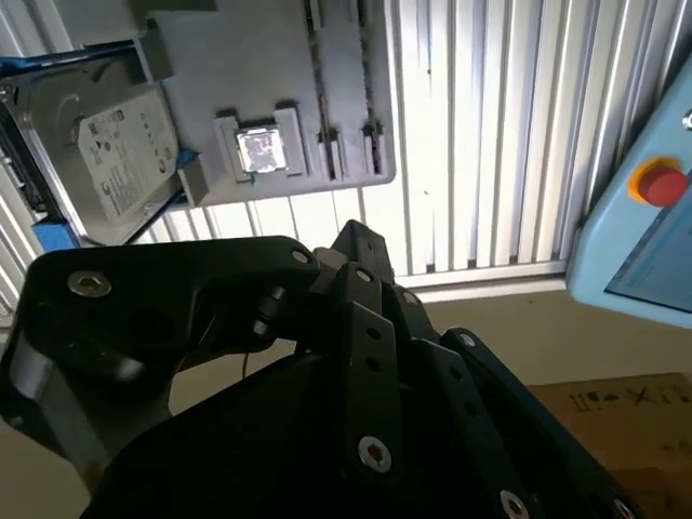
[request] After rotating this photo by 180 degrees, is the square processor chip near (261,149) to the right or left of the red button near (660,184)?
[reply] right
[request] If I tell you to grab whichever is farther right in the image, which do you take, the square processor chip near (261,149) or the red button near (660,184)?
[reply] the red button
